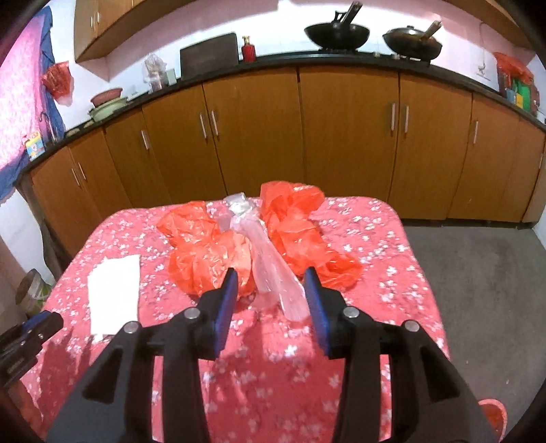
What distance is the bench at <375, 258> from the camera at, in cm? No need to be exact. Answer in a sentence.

The z-distance from the camera to the bench at <375, 258> is 20 centimetres.

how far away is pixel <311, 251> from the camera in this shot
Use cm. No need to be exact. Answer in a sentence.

The distance from the camera to pixel <311, 251> comes out to 17 centimetres.

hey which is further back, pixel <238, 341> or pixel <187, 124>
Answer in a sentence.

From the camera's viewpoint, the farther of pixel <238, 341> and pixel <187, 124> is pixel <187, 124>.

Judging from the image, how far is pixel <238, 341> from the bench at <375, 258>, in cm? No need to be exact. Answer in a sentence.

Going straight from pixel <238, 341> to the bench at <375, 258> covers 16 centimetres.

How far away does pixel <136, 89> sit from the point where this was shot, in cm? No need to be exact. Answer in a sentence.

Pixel <136, 89> sits 120 centimetres from the camera.

